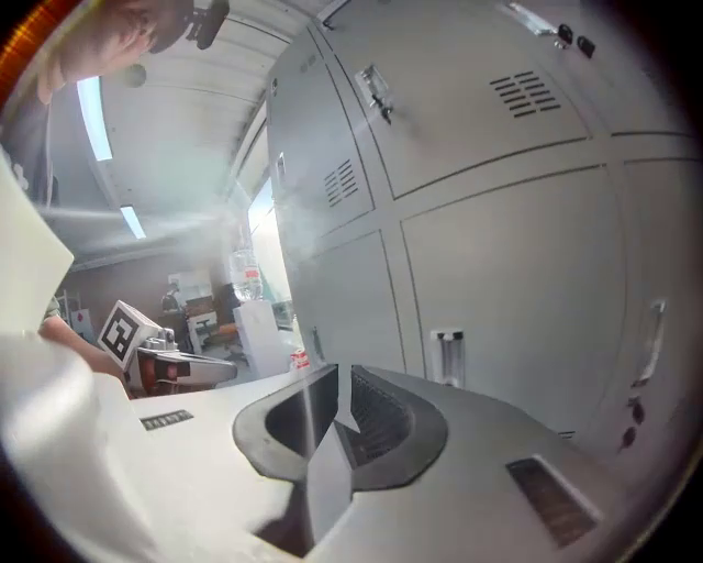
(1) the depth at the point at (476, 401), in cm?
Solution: 5.0cm
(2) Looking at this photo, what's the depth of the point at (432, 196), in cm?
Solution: 16.9cm
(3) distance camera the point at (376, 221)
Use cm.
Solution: 22.5cm
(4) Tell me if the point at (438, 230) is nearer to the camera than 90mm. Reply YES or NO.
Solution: NO
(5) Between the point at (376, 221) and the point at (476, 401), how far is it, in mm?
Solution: 222mm
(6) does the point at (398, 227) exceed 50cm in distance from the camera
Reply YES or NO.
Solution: NO
